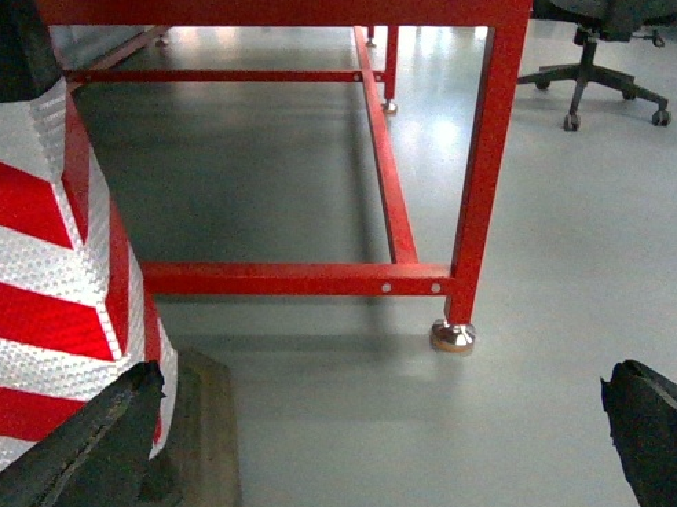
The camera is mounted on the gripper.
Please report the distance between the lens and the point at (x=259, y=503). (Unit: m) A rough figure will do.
0.72 metres.

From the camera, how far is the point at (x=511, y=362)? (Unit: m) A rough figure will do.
0.96 metres.

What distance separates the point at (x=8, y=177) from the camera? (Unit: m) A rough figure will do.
0.48 metres.

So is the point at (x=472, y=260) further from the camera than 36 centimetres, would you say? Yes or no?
Yes.

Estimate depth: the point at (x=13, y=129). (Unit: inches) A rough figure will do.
18 inches.

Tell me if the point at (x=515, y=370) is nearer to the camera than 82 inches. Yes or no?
Yes.

